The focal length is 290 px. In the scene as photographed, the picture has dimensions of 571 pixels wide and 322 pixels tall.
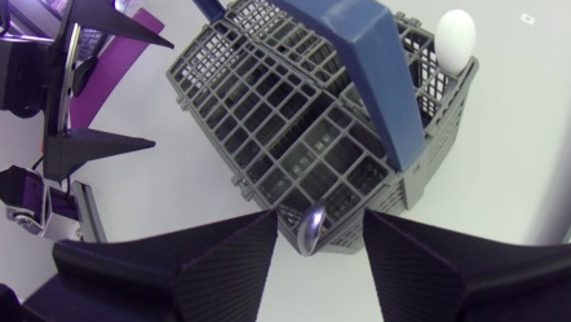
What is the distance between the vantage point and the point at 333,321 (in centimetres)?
23.2

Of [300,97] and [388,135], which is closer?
[388,135]

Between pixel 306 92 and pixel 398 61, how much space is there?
103 mm

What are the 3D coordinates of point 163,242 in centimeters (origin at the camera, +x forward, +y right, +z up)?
(7.6, -3.5, -2.3)

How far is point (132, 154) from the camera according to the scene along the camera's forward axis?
0.434 m

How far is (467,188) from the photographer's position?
22.1 centimetres

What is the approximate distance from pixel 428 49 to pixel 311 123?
8.6cm

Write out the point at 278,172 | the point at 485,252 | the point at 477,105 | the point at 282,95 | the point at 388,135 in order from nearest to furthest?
the point at 485,252 → the point at 388,135 → the point at 278,172 → the point at 282,95 → the point at 477,105

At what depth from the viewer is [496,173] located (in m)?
0.211

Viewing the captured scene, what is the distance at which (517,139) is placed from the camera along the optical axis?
0.690ft

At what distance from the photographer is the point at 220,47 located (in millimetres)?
237

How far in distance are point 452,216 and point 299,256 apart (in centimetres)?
14.4

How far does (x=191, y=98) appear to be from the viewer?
222 mm

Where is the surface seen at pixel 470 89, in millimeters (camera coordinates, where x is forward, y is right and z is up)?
(245, 184, 70)

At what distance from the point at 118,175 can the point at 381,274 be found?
45.9 cm

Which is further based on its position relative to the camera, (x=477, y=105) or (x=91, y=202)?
(x=91, y=202)

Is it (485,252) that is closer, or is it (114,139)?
(485,252)

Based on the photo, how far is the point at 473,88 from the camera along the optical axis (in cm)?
24.4

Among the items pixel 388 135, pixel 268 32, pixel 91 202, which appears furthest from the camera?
pixel 91 202

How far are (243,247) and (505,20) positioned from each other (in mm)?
369

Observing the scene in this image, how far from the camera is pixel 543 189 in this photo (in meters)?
0.185

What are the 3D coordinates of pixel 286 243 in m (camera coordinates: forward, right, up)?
(0.276, -0.001, -0.080)

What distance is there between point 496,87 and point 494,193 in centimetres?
11.2
